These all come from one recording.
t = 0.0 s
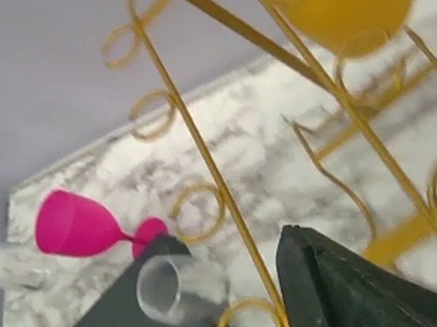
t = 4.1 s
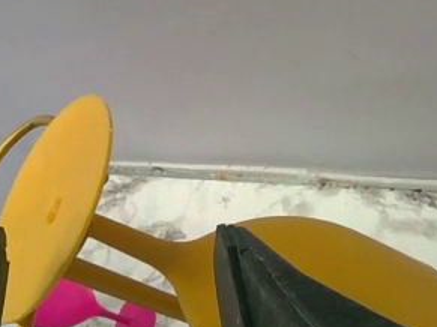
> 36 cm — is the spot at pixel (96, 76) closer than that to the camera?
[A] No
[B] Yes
A
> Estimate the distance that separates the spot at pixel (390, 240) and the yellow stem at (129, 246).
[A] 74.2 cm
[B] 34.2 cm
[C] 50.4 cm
B
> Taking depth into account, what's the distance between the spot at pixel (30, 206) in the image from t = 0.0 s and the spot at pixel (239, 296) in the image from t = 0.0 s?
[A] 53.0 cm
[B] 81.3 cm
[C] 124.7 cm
A
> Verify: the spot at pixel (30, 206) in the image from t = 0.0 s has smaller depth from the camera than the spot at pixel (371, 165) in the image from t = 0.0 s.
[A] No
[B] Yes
A
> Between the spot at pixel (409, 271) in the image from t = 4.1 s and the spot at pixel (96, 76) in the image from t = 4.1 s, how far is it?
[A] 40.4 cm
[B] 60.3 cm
A
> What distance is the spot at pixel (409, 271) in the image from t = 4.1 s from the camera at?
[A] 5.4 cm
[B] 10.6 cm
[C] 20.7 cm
C
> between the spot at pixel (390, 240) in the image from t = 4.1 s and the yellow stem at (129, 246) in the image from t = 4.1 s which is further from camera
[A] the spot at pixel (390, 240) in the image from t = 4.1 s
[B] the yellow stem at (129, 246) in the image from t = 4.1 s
A
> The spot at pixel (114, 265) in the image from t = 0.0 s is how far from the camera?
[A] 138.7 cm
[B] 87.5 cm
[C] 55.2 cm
B
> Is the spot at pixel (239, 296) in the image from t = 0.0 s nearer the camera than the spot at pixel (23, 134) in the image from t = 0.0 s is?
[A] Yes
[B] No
A
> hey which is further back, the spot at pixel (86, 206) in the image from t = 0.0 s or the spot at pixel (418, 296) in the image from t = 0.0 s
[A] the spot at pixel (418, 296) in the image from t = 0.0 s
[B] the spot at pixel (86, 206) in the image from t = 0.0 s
B
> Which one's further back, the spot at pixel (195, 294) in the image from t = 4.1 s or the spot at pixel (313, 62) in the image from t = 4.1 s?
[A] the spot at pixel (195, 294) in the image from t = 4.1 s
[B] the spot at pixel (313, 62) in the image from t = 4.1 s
B
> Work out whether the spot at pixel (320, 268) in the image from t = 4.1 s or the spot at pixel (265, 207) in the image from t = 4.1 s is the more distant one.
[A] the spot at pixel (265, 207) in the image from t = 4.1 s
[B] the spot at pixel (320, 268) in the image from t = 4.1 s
A
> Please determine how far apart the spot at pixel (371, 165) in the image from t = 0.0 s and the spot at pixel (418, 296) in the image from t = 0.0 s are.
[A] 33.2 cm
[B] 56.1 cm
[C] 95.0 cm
B
